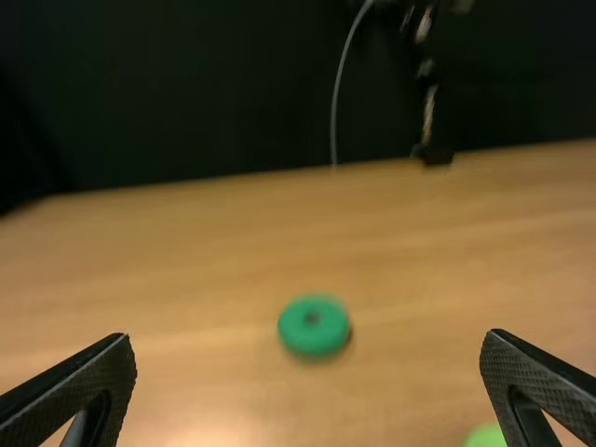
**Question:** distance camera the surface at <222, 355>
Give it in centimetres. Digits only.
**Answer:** 28.6

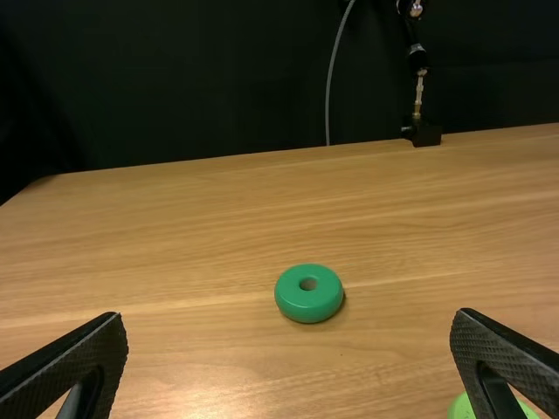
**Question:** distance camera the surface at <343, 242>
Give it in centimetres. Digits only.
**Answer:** 36.5

